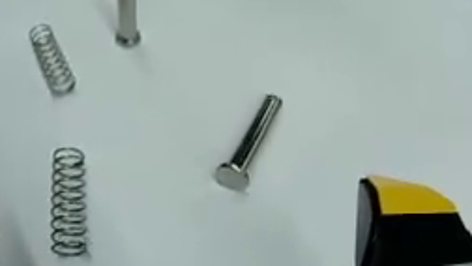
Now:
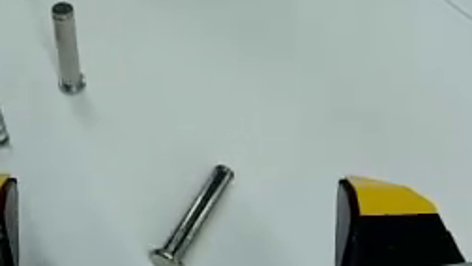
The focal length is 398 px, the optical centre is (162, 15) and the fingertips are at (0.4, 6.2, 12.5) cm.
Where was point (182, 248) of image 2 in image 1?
[247, 160]
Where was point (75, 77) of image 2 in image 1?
[132, 32]
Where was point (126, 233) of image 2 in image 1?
[189, 161]
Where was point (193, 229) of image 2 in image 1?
[254, 145]
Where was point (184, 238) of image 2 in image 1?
[248, 152]
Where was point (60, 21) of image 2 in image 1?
out of view
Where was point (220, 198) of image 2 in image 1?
[273, 120]
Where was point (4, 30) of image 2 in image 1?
out of view
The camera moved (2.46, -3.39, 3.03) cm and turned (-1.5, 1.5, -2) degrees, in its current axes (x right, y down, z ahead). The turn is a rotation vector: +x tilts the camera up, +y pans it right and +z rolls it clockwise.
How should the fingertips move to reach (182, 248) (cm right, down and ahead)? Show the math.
Same point in image 1: (247, 160)
Lens distortion: too large to triangulate
Estimated depth ≈ 15.3 cm
Right of the camera ≈ 0.9 cm
Down from the camera ≈ 10.2 cm
Offset = (right, down, depth) - fingertips = (0.9, 10.2, 15.3) - (0.4, 6.2, 12.5) = (0.5, 4.0, 2.8) cm
Is that point where the fingertips would close? no
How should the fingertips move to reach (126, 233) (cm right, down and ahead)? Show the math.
Same point in image 1: (189, 161)
Lens distortion: too large to triangulate
Estimated depth ≈ 16.4 cm
Right of the camera ≈ -1.7 cm
Down from the camera ≈ 10.1 cm
Offset = (right, down, depth) - fingertips = (-1.7, 10.1, 16.4) - (0.4, 6.2, 12.5) = (-2.1, 3.9, 3.9) cm
Is that point where the fingertips would close? no
